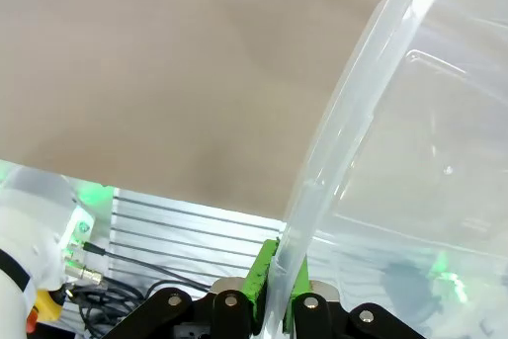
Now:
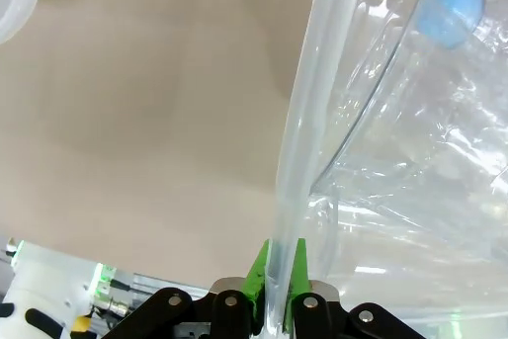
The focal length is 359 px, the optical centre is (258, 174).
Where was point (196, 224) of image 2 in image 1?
[185, 106]
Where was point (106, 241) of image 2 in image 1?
[86, 141]
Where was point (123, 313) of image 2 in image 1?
[97, 283]
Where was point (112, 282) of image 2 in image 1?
[85, 245]
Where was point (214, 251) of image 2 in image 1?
[203, 143]
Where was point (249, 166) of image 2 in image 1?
[241, 29]
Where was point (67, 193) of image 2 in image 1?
[52, 79]
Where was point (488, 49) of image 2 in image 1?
out of view
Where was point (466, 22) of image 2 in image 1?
out of view
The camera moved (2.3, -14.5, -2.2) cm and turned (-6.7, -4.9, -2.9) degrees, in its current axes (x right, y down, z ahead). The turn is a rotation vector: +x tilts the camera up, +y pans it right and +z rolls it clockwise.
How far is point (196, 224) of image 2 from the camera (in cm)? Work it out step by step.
In image 1: (185, 106)
Lens distortion: small
Corrected for the turn = (185, 106) rotated by (6.7, 4.9, 2.9) degrees = (219, 60)
Parallax in y = 60 - 224 = -164 px
Pixels from centre = 60 - 174 = -114 px
Depth = (focal length * move down - pixels from centre * move ahead) / parallax = (359 * (-14.5) - (-114) * (-2.2)) / (-164) = (-5205.5 - 250.8) / (-164) = -5456.3 / (-164) = 33.3 cm
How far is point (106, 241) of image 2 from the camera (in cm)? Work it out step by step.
In image 1: (86, 141)
Lens distortion: too large to triangulate
Estimated depth ~ 34.2 cm
